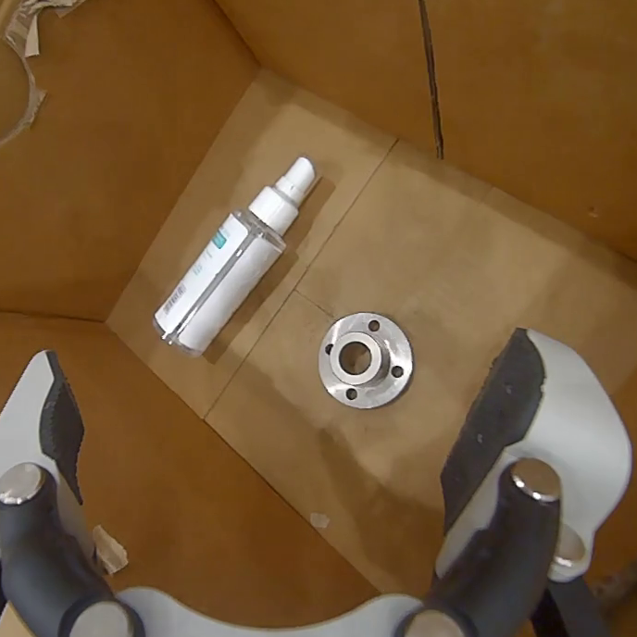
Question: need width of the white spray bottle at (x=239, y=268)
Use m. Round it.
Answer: 0.04 m

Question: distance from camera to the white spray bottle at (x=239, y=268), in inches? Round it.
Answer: 10 in

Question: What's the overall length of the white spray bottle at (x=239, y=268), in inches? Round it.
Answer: 5 in

